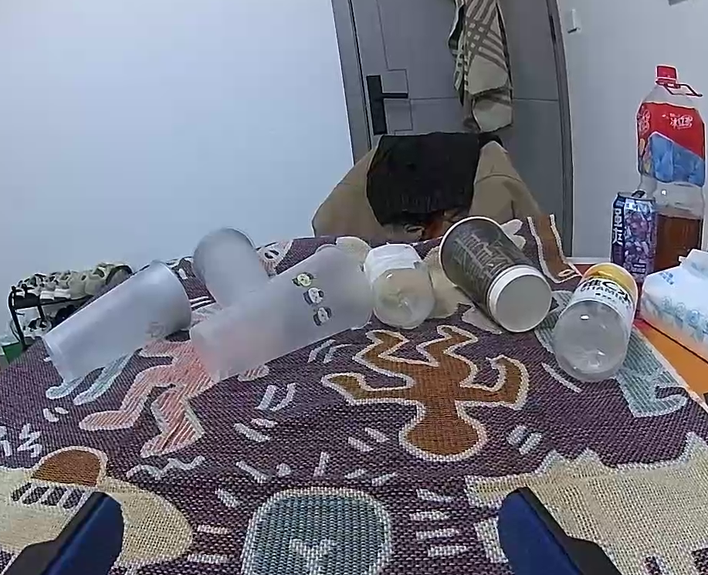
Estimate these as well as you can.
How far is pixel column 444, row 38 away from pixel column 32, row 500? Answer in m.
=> 1.900
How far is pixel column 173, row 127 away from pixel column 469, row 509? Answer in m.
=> 1.924
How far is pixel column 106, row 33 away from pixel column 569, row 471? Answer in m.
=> 2.198
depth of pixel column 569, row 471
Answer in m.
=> 0.249
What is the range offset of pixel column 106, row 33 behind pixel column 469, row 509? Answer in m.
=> 1.407
